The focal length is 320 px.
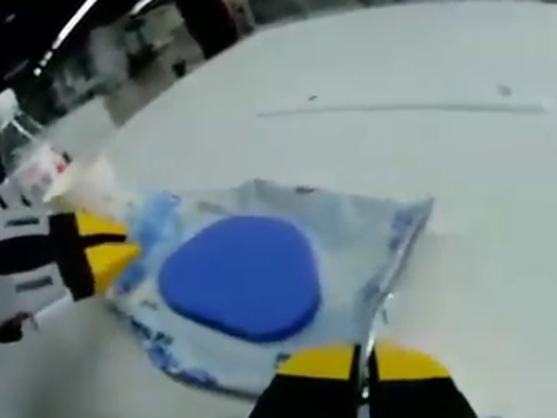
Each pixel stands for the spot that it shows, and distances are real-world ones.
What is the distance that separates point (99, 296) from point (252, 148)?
191 mm

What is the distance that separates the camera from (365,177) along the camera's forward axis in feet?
0.689

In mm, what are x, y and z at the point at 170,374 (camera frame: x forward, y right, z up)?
(156, -65, -89)

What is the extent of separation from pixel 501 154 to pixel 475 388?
0.503 feet

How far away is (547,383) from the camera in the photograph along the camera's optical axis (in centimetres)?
7.8

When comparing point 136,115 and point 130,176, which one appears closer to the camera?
point 130,176

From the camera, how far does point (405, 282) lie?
5.59 inches

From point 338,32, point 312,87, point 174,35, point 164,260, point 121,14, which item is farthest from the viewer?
point 121,14

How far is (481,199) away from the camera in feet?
0.514

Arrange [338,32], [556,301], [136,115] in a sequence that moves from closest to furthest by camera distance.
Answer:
[556,301] → [338,32] → [136,115]

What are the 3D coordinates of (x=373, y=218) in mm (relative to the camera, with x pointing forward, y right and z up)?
(165, 49, -5)

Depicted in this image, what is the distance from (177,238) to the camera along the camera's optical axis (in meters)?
0.223

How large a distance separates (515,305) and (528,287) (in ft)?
0.040

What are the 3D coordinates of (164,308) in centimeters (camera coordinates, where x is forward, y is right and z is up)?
(18.4, -7.3, -6.0)

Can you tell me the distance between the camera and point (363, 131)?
25.3cm

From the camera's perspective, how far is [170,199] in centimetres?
24.5

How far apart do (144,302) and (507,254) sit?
211 mm

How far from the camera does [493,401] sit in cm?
8.6

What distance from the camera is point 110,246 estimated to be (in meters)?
0.195

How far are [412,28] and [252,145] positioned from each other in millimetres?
379

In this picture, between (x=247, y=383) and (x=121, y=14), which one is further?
(x=121, y=14)

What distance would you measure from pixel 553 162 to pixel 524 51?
24.1 cm

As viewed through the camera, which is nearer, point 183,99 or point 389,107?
point 389,107
